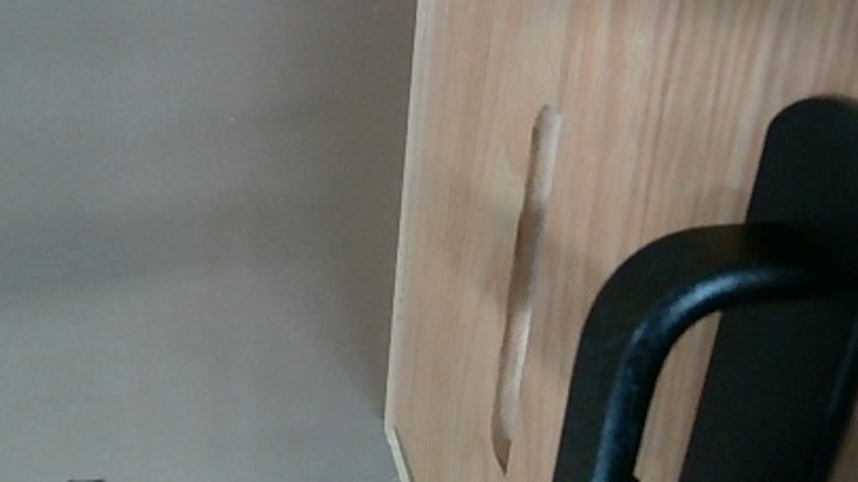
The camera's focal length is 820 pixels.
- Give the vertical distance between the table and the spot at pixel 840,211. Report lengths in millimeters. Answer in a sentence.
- Measured up from the table, the spot at pixel 840,211 is at 263 millimeters.
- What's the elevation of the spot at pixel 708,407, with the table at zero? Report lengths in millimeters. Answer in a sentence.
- Relative to the table, the height of the spot at pixel 708,407 is 245 millimeters.
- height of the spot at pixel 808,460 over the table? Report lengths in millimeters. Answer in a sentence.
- Measured up from the table, the spot at pixel 808,460 is at 270 millimeters.
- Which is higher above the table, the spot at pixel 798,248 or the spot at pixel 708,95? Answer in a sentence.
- The one that's higher is the spot at pixel 798,248.
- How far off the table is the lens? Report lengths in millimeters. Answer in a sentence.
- The camera is 353 millimeters above the table.
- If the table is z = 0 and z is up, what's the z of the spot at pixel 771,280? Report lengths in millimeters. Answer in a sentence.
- Measured up from the table, the spot at pixel 771,280 is at 264 millimeters.
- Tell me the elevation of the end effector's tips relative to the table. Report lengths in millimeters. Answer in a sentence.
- The fingertips are 224 millimeters off the table.
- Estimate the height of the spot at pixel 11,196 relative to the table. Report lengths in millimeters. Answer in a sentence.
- Measured up from the table, the spot at pixel 11,196 is at 0 millimeters.
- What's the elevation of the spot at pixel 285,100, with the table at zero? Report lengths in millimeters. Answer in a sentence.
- Measured up from the table, the spot at pixel 285,100 is at 0 millimeters.
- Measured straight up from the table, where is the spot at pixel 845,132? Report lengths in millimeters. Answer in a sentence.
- Relative to the table, the height of the spot at pixel 845,132 is 259 millimeters.
